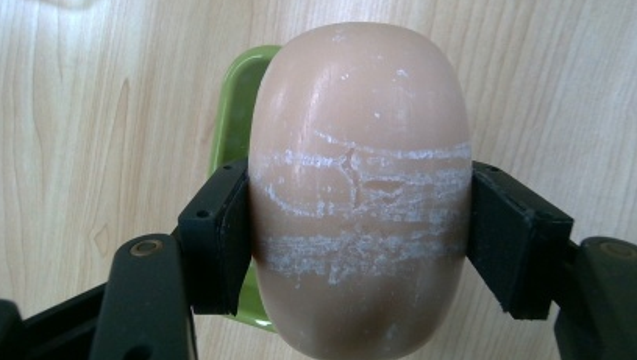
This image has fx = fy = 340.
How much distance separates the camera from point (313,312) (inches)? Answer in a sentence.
The distance between the lens and point (313,312) is 2.9 in.
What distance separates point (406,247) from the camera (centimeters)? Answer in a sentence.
The depth of point (406,247) is 7.0 cm.
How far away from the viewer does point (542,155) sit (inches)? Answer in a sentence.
Point (542,155) sits 6.4 in from the camera.
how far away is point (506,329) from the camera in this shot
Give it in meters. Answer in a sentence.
The estimated depth of point (506,329) from the camera is 0.172 m.
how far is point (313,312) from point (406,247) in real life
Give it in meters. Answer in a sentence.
Taking depth into account, point (406,247) and point (313,312) are 0.024 m apart.
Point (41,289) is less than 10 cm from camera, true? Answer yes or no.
no
